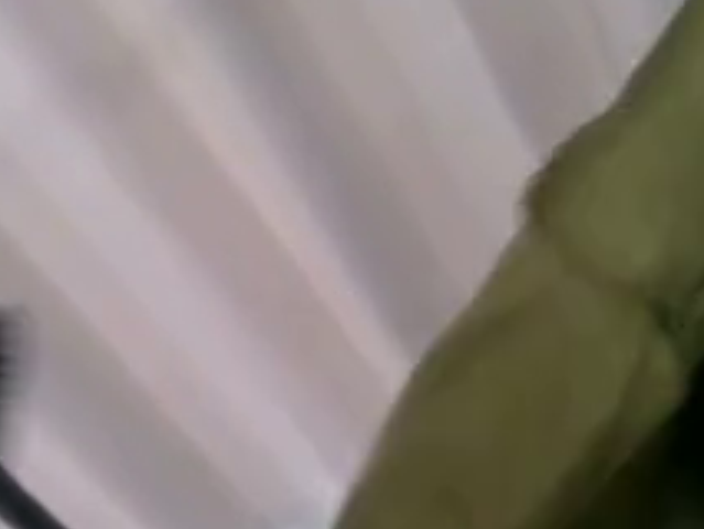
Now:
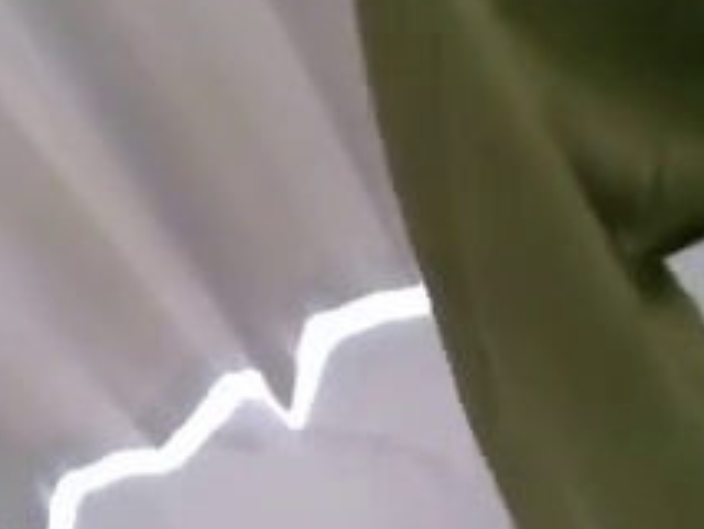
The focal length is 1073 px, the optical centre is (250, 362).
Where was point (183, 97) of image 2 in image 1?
[426, 207]
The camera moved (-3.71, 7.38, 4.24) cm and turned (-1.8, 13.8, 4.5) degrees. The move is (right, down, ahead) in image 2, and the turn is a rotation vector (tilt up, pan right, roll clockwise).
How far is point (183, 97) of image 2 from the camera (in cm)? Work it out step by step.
Same point in image 1: (426, 207)
Lens distortion: small
Without the rotation = (426, 207) rotated by (1.8, -13.8, -4.5) degrees = (152, 171)
Disparity in y = 171 - 97 = 74 px
Pixels from centre = 171 - 362 = -191 px
Depth = (focal length * move down - pixels from centre * move ahead) / disparity = (1073 * 7.38 - (-191) * 4.24) / 74 = (7918.74 - (-809.84)) / 74 = 8728.58 / 74 = 118.0 cm
